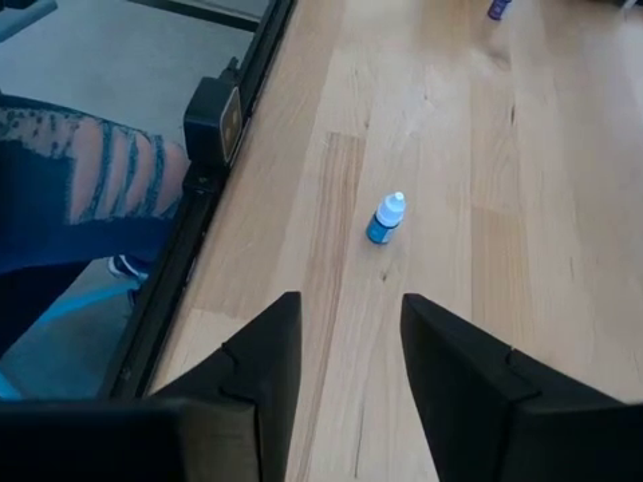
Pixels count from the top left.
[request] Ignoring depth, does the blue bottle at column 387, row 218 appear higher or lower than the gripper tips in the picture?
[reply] Higher
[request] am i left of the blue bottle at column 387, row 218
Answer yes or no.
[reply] Yes
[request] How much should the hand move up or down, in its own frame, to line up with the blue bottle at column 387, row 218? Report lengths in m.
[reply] Down by 0.036 m
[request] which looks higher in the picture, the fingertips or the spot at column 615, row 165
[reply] The spot at column 615, row 165
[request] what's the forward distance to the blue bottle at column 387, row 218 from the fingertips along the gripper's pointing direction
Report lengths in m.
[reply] 0.186 m
